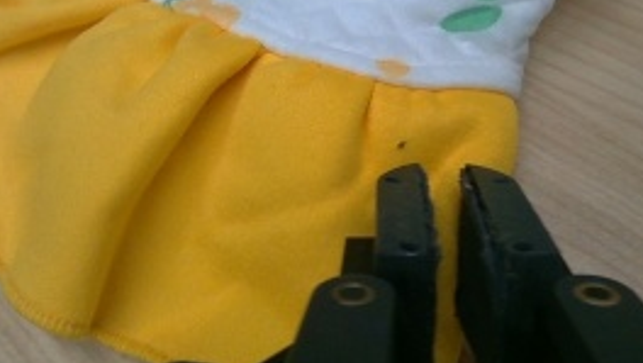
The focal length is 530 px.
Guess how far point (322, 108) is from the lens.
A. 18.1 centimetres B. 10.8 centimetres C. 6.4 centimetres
B.
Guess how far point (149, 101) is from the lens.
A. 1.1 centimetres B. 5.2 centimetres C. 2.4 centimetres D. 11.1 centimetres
D.
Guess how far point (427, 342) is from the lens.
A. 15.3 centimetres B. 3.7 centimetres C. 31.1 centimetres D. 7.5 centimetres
D.
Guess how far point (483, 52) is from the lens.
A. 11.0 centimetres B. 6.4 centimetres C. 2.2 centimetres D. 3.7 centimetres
A.
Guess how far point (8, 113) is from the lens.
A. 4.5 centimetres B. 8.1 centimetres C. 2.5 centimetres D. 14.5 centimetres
D.
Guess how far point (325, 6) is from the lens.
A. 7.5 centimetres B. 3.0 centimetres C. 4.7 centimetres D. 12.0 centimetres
D.
